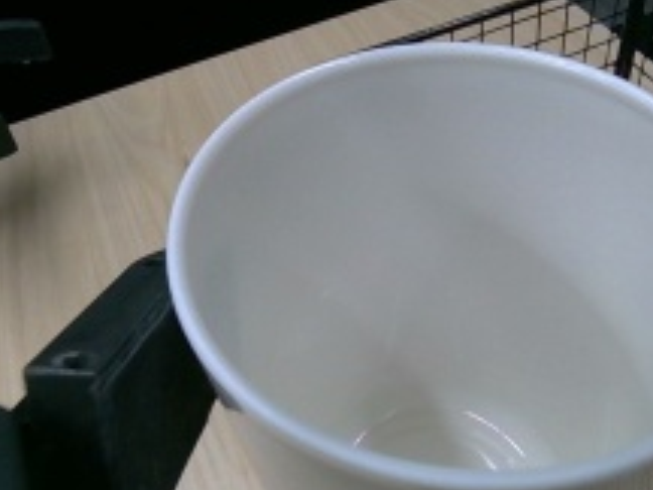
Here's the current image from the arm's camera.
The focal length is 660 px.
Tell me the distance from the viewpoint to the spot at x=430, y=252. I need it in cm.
Close to 11.2 cm.
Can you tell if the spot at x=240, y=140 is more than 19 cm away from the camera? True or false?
false
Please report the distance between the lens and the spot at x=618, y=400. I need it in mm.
Its depth is about 97 mm.
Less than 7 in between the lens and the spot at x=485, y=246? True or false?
true
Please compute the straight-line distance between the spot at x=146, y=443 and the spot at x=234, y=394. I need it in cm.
It comes to 1.9 cm.
